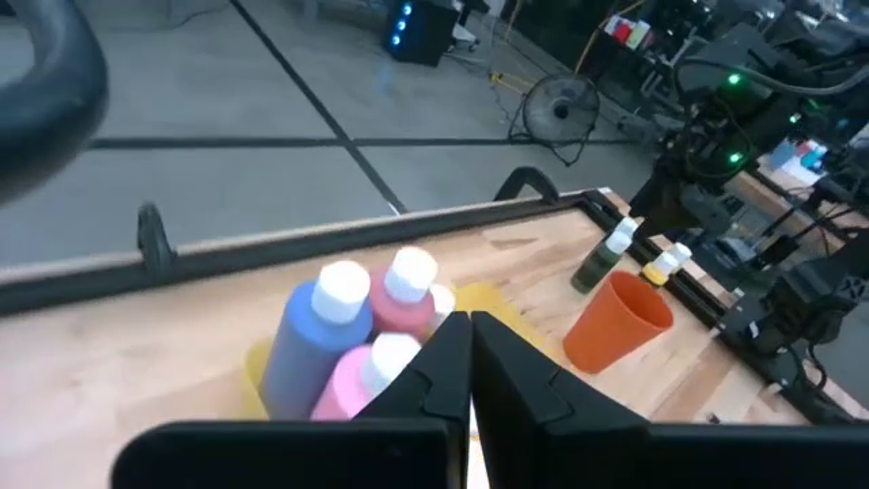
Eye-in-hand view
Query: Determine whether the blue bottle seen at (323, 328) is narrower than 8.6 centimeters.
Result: Yes.
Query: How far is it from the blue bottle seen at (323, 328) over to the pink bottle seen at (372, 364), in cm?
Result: 4.3
